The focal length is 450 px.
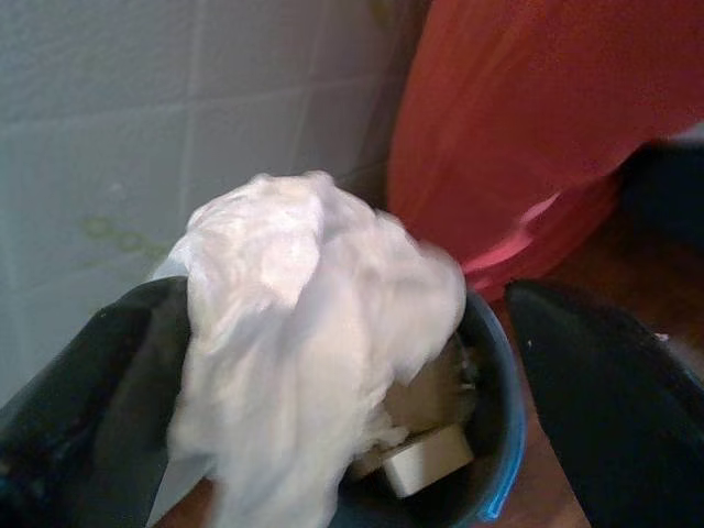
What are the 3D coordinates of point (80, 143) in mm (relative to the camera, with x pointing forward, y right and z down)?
(223, -139, -60)

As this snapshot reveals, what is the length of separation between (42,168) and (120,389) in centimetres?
20.5

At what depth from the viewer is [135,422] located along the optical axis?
69 mm

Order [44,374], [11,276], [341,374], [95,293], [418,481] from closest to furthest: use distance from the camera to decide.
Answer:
[44,374], [341,374], [11,276], [95,293], [418,481]

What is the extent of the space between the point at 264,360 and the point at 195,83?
0.218 meters

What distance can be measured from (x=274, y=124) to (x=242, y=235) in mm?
255

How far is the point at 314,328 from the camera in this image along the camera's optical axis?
0.327 feet

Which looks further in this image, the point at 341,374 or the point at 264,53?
the point at 264,53

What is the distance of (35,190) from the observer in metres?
0.220

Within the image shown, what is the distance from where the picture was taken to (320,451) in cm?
9.4

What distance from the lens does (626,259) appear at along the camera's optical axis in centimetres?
83.0

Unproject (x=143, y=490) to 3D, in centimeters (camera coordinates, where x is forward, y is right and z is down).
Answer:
(7.2, -3.5, 3.8)

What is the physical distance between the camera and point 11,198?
0.214 m

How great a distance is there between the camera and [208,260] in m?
0.092

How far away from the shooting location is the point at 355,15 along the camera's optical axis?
0.321 meters

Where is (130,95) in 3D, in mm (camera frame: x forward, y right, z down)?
(227, -116, -86)

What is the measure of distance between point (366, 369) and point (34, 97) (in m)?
0.198

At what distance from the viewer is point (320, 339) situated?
3.94 inches

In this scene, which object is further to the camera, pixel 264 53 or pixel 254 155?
pixel 254 155

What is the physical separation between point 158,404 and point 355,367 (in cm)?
4.3

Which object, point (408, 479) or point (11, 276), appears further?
point (408, 479)

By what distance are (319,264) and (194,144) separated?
0.704ft

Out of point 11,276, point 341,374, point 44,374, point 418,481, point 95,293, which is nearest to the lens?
point 44,374
